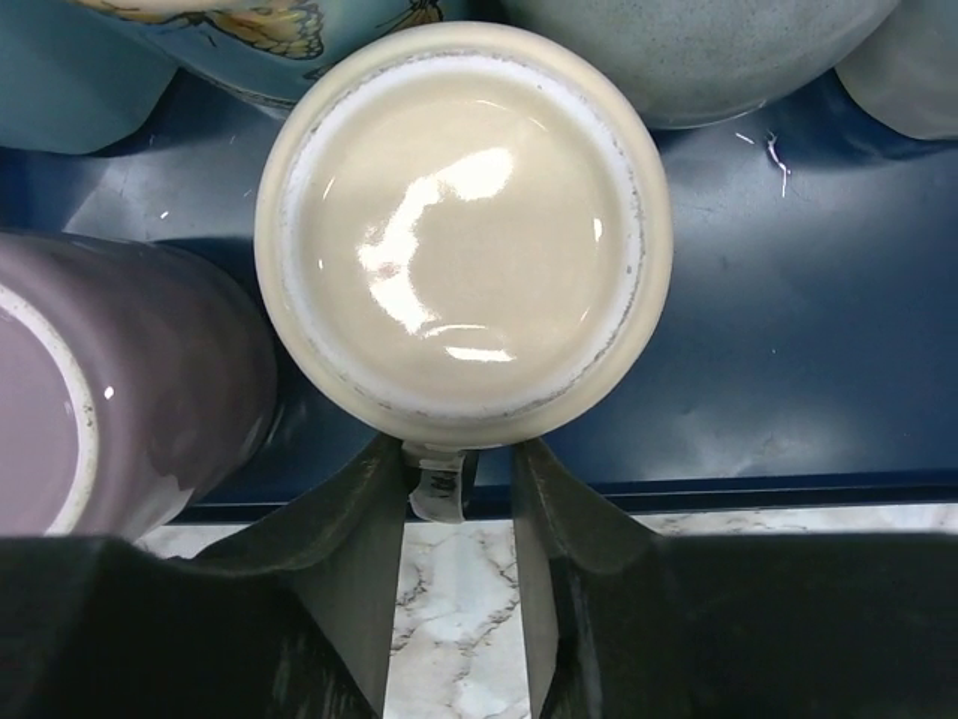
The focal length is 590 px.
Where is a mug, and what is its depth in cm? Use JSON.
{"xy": [464, 213], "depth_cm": 10.8}
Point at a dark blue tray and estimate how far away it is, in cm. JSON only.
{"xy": [794, 381], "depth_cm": 19.7}
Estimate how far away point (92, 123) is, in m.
0.17
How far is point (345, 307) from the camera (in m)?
0.11
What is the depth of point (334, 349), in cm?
11.2
